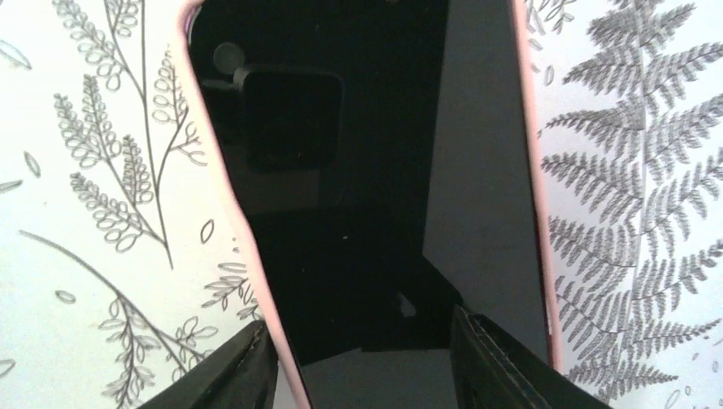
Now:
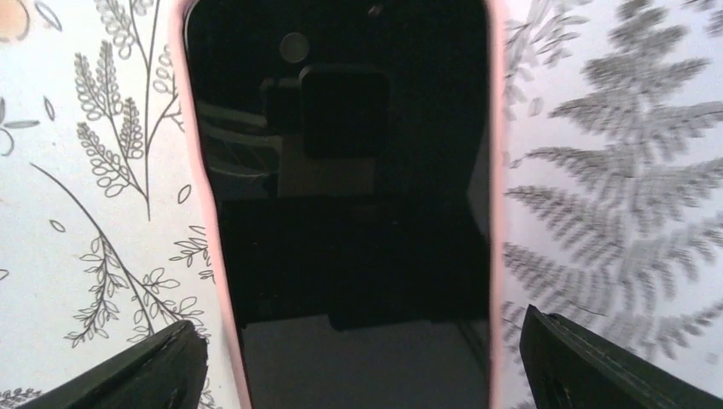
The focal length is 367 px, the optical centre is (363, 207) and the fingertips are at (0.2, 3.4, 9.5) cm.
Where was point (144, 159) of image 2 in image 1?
[155, 201]
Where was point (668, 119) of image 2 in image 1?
[666, 67]
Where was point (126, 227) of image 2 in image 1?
[147, 281]
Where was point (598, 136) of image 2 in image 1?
[610, 95]
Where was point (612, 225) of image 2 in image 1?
[630, 179]
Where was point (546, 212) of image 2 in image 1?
[571, 178]
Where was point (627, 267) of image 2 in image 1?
[647, 216]
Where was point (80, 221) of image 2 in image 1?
[92, 285]
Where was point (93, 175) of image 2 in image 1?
[98, 230]
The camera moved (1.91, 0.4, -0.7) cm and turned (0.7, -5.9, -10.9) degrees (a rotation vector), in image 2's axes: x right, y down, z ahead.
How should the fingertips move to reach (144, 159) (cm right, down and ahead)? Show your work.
Same point in image 1: (155, 201)
Lens distortion: small
Corrected for the turn = (155, 201) rotated by (-0.7, 5.9, 10.9) degrees = (206, 172)
Parallax in x = 206 − 144 = 62 px
Pixels from centre = 206 − 363 = -157 px
Depth = (focal length × move right − pixels from centre × move ahead) / parallax = (367 × 1.91 − (-157) × (-0.7)) / 62 = (700.97 − 109.9) / 62 = 591.07 / 62 = 9.5 cm
Right of the camera = (x − centre x) × depth / focal length = (144 − 363) × 9.5 / 367 = -5.7 cm
Down from the camera = (y − centre y) × depth / focal length = (159 − 207) × 9.5 / 367 = -1.2 cm
Offset = (right, down, depth) − fingertips = (-5.7, -1.2, 9.5) − (0.2, 3.4, 9.5) = (-5.9, -4.6, 0.0) cm
Between the fingers? no
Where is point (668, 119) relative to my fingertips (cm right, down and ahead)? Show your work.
Same point in image 1: (666, 67)
Lens distortion: small
Corrected for the turn = (666, 67) rotated by (-0.7, 5.9, 10.9) degrees = (758, 127)
Parallax in x = 758 − 668 = 90 px
Pixels from centre = 758 − 363 = 395 px
Depth = (focal length × move right − pixels from centre × move ahead) / parallax = (367 × 1.91 − 395 × (-0.7)) / 90 = (700.97 − (-276.5)) / 90 = 977.47 / 90 = 10.9 cm
Right of the camera ≈ 9.2 cm
Down from the camera ≈ -2.7 cm
Offset = (right, down, depth) − fingertips = (9.2, -2.7, 10.9) − (0.2, 3.4, 9.5) = (9.0, -6.1, 1.4) cm
Between the fingers? no
